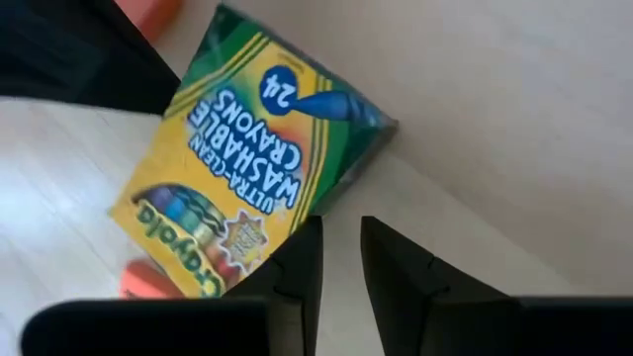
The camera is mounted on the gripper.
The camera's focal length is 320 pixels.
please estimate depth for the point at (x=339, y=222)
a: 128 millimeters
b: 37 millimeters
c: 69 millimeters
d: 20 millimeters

a

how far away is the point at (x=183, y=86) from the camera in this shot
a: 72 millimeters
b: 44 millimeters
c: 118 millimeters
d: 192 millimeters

c

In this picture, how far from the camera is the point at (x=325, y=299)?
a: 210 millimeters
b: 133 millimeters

b

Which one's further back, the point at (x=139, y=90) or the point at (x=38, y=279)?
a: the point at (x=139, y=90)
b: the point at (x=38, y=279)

b

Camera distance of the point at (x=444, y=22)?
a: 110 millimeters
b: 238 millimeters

a

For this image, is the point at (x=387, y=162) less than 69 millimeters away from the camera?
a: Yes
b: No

b

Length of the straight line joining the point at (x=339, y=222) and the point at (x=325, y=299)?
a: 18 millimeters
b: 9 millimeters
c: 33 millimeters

c

